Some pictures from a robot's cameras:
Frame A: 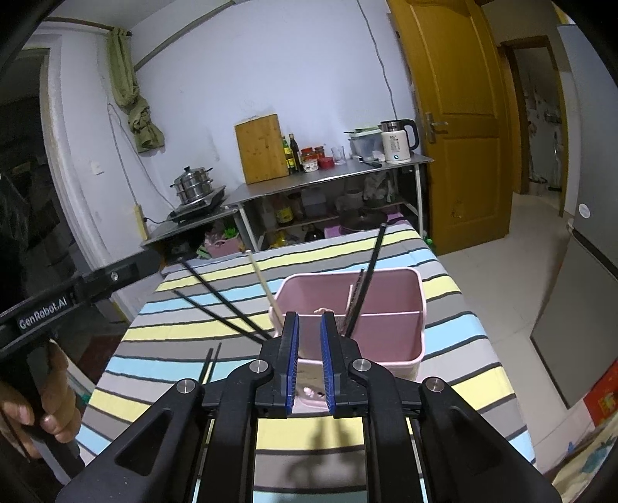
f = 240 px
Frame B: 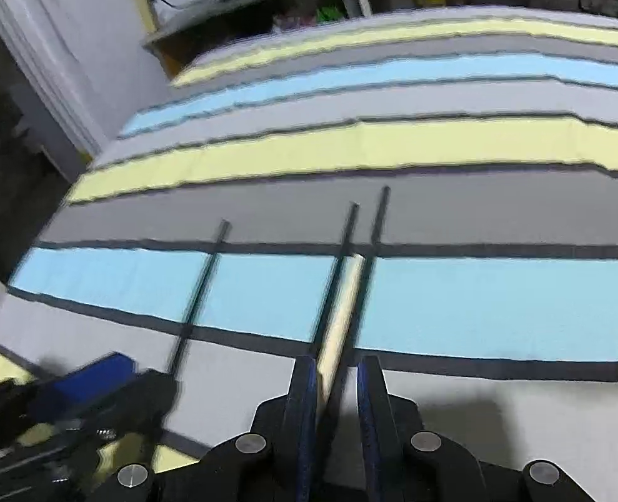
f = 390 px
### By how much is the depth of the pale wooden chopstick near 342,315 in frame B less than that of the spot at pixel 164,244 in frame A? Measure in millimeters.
1304 millimetres

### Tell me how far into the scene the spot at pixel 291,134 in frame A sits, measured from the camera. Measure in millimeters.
1435 millimetres

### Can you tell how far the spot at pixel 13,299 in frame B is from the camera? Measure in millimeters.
262 millimetres

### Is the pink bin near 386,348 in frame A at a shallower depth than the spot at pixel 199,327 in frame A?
yes

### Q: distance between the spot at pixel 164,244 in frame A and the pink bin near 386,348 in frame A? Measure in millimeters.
1652 millimetres

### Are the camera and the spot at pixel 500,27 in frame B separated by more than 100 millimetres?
yes

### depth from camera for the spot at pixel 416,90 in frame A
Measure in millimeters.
996 millimetres

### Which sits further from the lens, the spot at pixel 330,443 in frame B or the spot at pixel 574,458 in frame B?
the spot at pixel 330,443 in frame B

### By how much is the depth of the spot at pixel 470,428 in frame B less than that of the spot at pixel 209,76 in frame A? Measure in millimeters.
1092 millimetres

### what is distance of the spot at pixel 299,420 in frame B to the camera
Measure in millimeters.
87 millimetres

